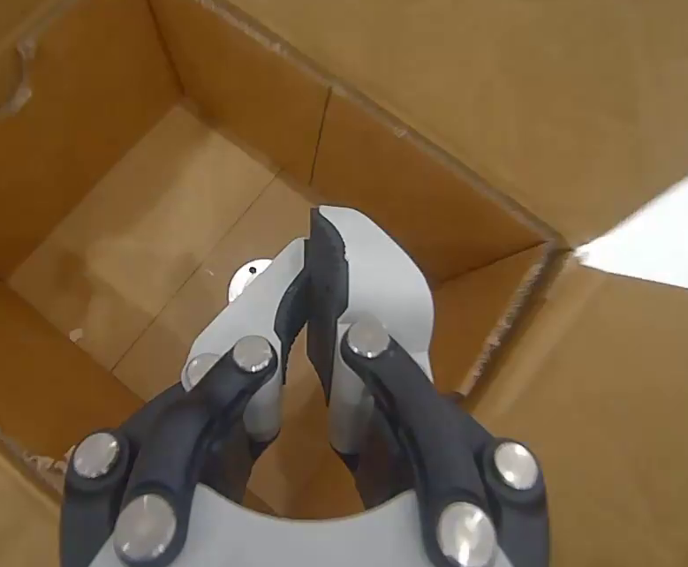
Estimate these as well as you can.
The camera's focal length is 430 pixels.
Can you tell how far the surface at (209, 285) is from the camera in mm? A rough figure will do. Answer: The distance from the camera to the surface at (209, 285) is 344 mm.
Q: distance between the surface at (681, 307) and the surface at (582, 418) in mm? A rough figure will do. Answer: The surface at (582, 418) lies at a distance from the surface at (681, 307) of about 60 mm.
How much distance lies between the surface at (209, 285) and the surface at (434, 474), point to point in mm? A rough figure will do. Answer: Straight-line distance, the surface at (209, 285) to the surface at (434, 474): 305 mm.
